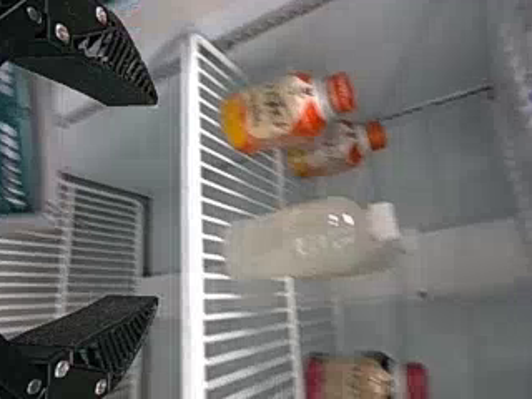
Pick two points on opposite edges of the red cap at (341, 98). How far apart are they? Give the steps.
Actual size ~ 3.6 cm
Edges: (338, 74), (343, 112)
Apparent size = sqrt((343 - 338)**2 + (112 - 74)**2) = 38 px
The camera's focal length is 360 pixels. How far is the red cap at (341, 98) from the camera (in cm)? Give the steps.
Distance = focal length * actual size / apparent size = 360 * 3.6 / 38 = 34.1 cm
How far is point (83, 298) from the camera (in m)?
0.710
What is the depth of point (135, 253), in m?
0.823
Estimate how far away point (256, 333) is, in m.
0.376
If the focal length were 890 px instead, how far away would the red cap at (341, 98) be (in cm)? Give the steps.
Distance = focal length * actual size / apparent size = 890 * 3.6 / 38 = 84.3 cm
